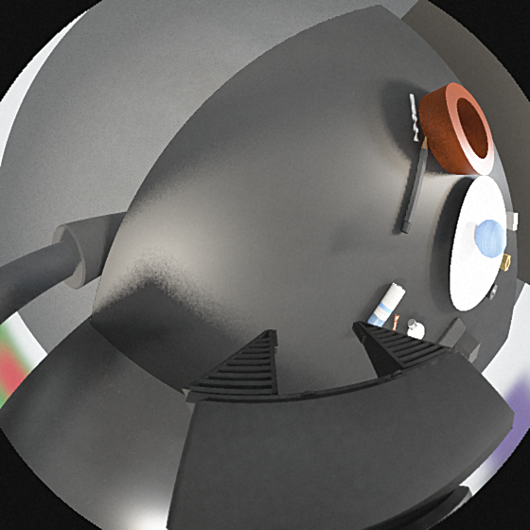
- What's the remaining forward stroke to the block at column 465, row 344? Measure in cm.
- About 5.5 cm
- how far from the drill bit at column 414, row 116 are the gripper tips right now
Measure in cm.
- About 24.4 cm
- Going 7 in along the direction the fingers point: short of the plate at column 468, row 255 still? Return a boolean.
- False
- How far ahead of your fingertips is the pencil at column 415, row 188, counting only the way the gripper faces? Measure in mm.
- About 71 mm
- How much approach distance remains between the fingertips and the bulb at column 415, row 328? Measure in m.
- About 0.062 m
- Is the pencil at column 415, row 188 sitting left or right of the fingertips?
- Right
